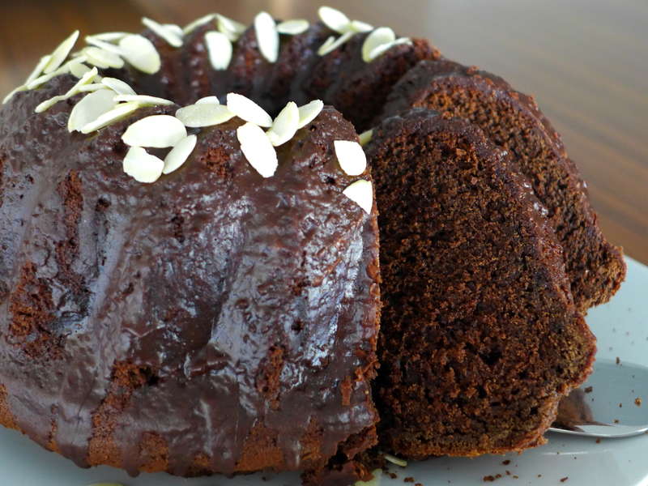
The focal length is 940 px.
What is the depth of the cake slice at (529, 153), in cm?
31.8
